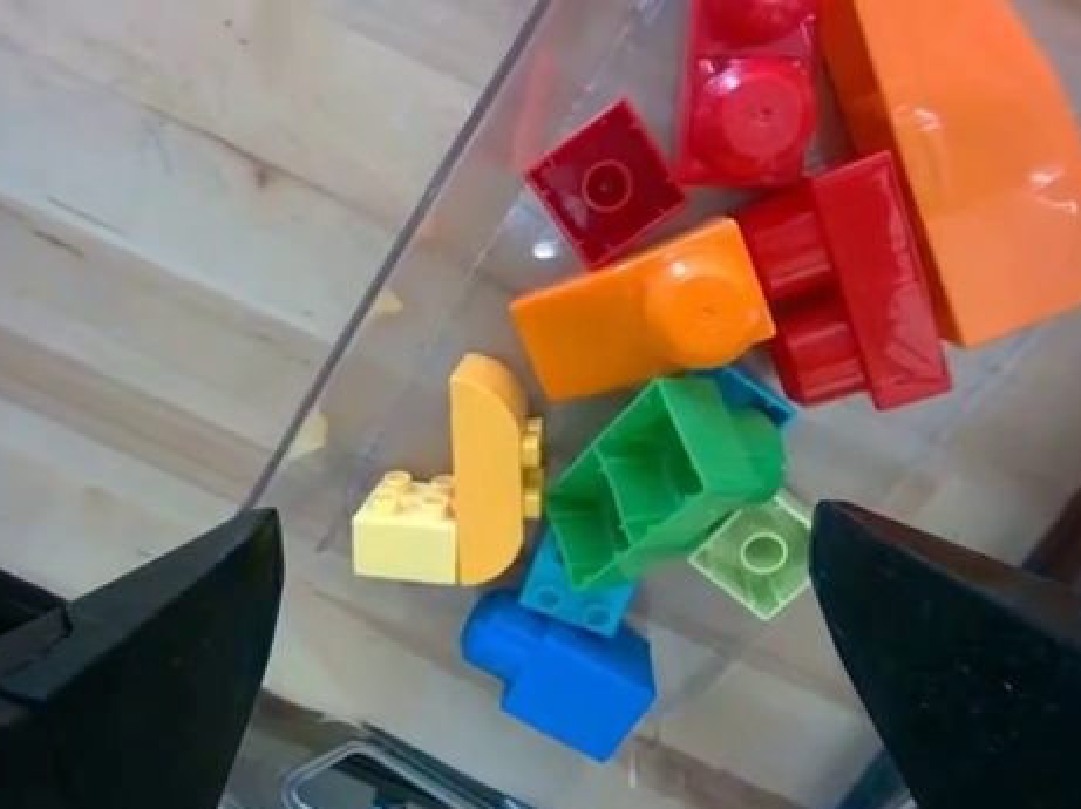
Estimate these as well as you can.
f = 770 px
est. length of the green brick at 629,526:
7 centimeters
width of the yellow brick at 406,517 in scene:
3 centimeters
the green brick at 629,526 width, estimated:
4 centimeters
